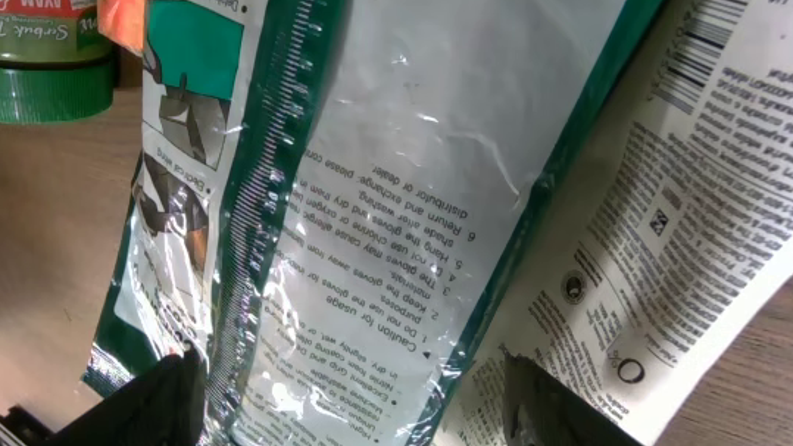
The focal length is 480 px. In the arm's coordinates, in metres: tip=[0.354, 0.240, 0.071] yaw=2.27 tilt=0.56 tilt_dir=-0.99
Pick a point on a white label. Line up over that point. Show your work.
White label: at (676, 237)
Spot straight below the gripper: (390, 329)
Error right in the image ≈ 0.050 m
Error up in the image ≈ 0.031 m
Image right, in the arm's axes = (cos(yaw), sin(yaw)) = (cos(2.27), sin(2.27)) = (-0.644, 0.765)
Image up, in the arm's axes = (-sin(yaw), cos(yaw)) = (-0.765, -0.644)
Move = error right × image right + error up × image up = 0.050 × (-0.644, 0.765) + 0.031 × (-0.765, -0.644) = (-0.056, 0.018) m
Target = tip + move = (0.354, 0.240) + (-0.056, 0.018) = (0.298, 0.258) m
Distance to move = √((-0.056)² + 0.018²) = 0.059 m
Lined up before moving (within 0.02 m)? 0.059 ≥ 0.02, so no
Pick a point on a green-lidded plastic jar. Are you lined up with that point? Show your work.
Green-lidded plastic jar: at (18, 53)
Spot straight below the gripper: (390, 329)
Error right in the image ≈ -0.157 m
Error up in the image ≈ 0.056 m
Image right, in the arm's axes = (cos(yaw), sin(yaw)) = (cos(2.27), sin(2.27)) = (-0.644, 0.765)
Image up, in the arm's axes = (-sin(yaw), cos(yaw)) = (-0.765, -0.644)
Move = error right × image right + error up × image up = -0.157 × (-0.644, 0.765) + 0.056 × (-0.765, -0.644) = (0.058, -0.156) m
Target = tip + move = (0.354, 0.240) + (0.058, -0.156) = (0.412, 0.084) m
Distance to move = √(0.058² + (-0.156)²) = 0.166 m
Lined up (within 0.02 m)? 0.166 ≥ 0.02, so no
